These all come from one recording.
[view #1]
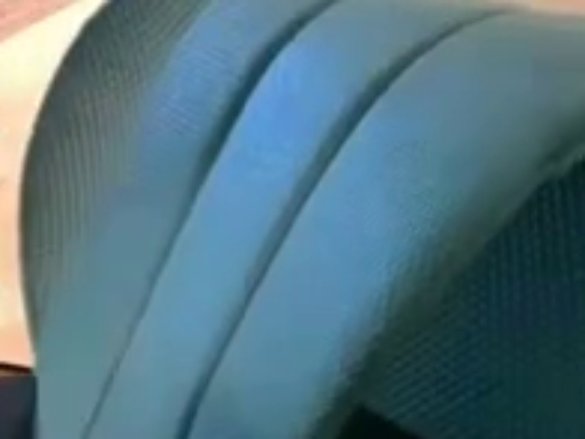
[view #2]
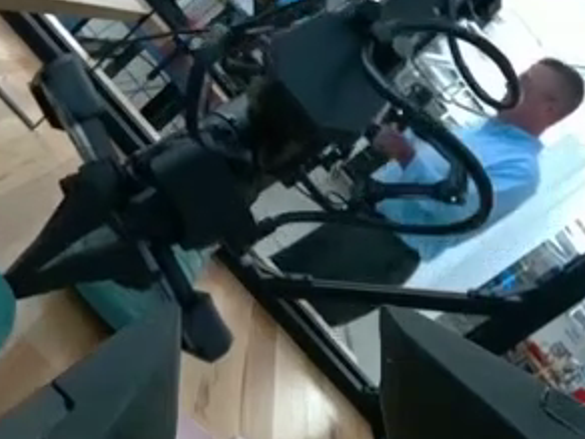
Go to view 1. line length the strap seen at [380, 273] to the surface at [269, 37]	34 millimetres.
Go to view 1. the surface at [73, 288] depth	118 millimetres.
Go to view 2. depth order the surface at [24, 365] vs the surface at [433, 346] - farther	The surface at [24, 365].
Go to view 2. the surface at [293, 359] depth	705 millimetres.
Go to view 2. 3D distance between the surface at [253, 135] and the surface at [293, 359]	417 millimetres.
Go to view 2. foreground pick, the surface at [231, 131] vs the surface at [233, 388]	The surface at [231, 131].
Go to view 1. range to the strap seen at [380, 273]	87 millimetres.
